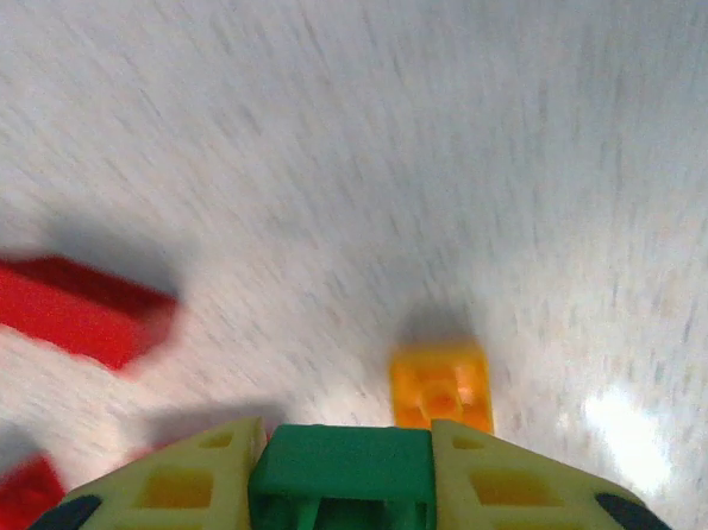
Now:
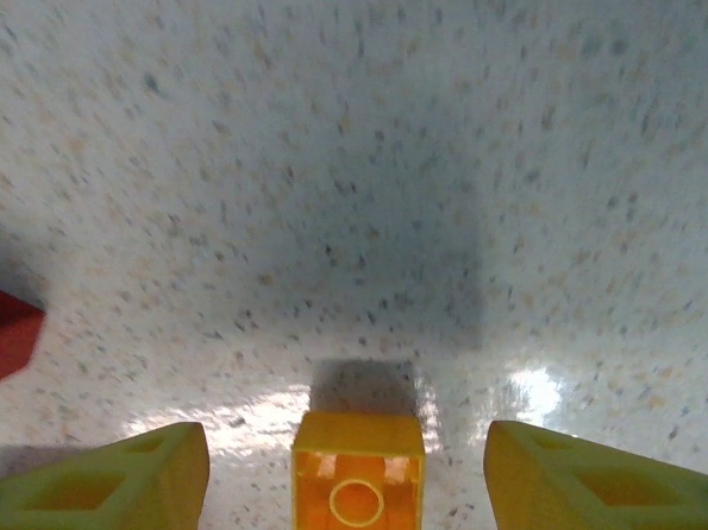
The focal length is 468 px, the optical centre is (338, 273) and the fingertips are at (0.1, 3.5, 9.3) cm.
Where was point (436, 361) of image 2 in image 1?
[487, 305]
